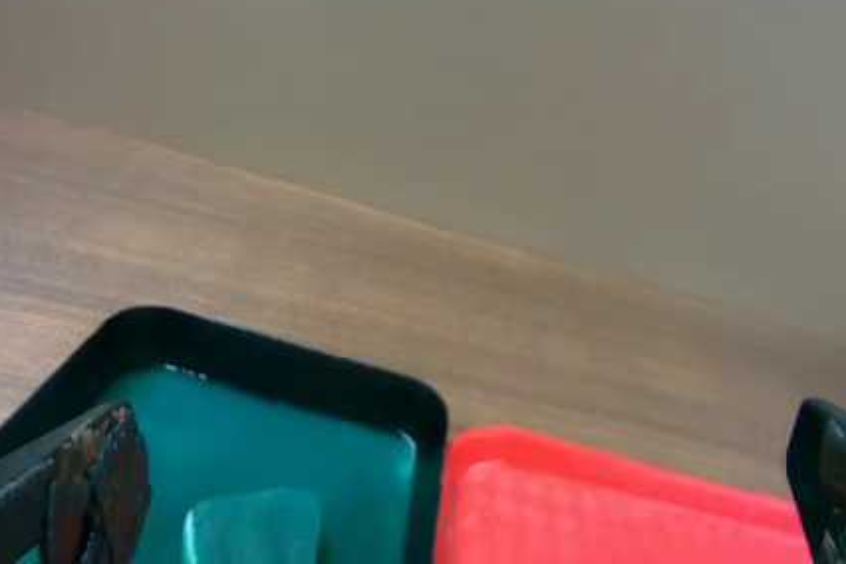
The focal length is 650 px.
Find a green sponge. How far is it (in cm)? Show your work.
Location: (255, 527)
Edges: (185, 526), (318, 526)
Span in pixels = 318 - 185 = 133 px
Physical span ≈ 5.3 cm
Distance from the camera = focal length · physical span / span in pixels = 650 · 5.3 / 133 = 25.9 cm
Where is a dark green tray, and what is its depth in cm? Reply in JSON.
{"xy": [267, 414], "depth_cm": 35.4}
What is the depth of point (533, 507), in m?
0.36
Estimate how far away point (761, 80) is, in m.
0.58
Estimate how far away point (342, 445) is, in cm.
35.1
